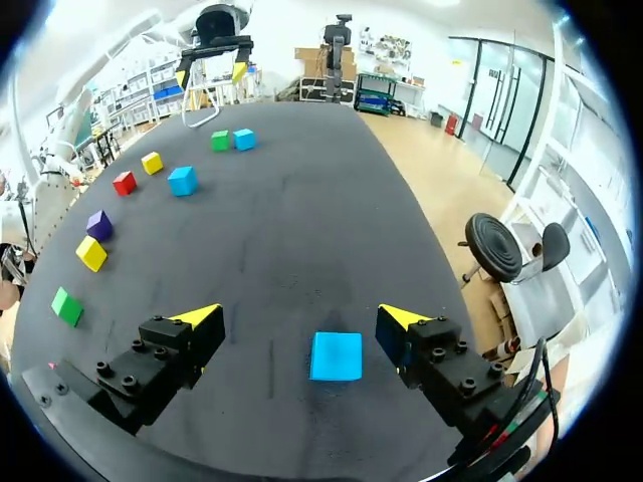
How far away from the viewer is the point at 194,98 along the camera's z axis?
2.99 m

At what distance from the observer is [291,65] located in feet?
10.00

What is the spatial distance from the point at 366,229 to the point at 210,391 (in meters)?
0.21

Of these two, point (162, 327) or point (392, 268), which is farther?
point (392, 268)

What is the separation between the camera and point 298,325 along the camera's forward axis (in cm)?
15.3

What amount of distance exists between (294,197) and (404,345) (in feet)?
0.71

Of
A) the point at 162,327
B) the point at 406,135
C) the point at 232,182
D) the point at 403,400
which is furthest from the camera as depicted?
the point at 406,135

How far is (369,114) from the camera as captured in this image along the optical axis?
10.499 ft

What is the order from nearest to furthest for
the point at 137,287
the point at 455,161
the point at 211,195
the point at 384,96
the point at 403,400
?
the point at 403,400
the point at 137,287
the point at 211,195
the point at 455,161
the point at 384,96

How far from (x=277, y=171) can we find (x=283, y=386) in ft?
0.89

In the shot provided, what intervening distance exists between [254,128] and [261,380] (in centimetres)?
47.7

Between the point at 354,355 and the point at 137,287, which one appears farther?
the point at 137,287

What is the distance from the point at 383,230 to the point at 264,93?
426.2 centimetres

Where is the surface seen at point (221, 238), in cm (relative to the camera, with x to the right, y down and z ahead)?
(-8.9, 0.5, 20.9)

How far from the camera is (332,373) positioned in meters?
0.10

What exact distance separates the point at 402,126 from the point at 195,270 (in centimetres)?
374.8

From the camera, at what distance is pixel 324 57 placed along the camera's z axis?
9.187ft

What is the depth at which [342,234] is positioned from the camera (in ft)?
0.72

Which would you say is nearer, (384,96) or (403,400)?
(403,400)

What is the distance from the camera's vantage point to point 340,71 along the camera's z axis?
76.04 inches

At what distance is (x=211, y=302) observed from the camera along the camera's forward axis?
16.0 cm

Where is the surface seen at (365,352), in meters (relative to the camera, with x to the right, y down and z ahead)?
(0.044, 0.090, 0.138)

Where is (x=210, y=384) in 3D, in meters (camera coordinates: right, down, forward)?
(-0.070, 0.110, 0.113)
